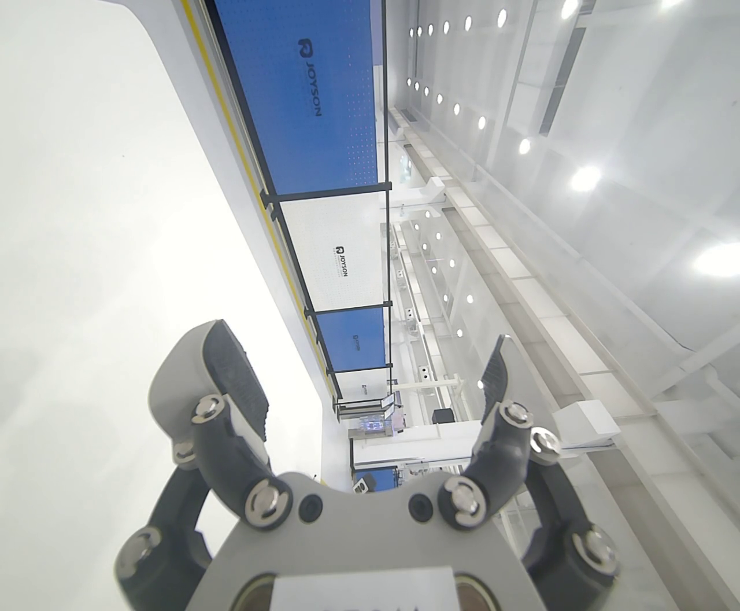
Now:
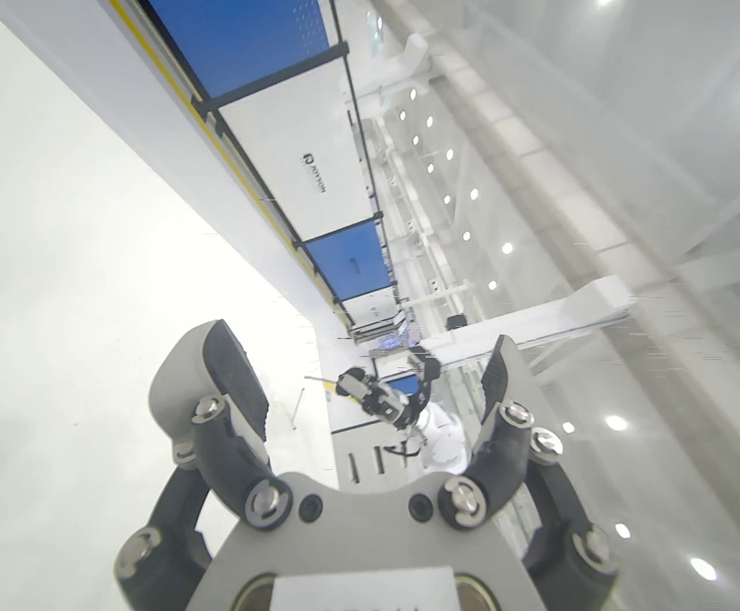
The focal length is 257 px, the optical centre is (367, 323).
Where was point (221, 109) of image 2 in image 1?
[281, 202]
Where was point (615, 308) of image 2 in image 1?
[600, 434]
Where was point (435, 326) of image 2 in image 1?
[419, 416]
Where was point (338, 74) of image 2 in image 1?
[379, 199]
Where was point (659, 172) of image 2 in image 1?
[632, 315]
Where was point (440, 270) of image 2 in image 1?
[431, 359]
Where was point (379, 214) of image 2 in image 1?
[389, 303]
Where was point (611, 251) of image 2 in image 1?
[593, 377]
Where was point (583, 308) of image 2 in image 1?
[568, 427]
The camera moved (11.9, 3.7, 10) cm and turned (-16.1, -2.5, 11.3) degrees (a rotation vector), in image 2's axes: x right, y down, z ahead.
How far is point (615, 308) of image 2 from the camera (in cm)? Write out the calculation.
Same point in image 1: (600, 434)
Lens distortion: small
Without the rotation = (600, 434) rotated by (16.1, 2.5, -11.3) degrees = (618, 312)
Disparity in y = 312 - 308 = 4 px, too small to triangulate
Depth ≈ 319.3 cm
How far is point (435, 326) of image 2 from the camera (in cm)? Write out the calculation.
Same point in image 1: (419, 416)
Lens distortion: small
Without the rotation = (419, 416) rotated by (16.1, 2.5, -11.3) degrees = (437, 329)
Disparity in y = 329 - 326 = 3 px, too small to triangulate
Depth ≈ 567.7 cm
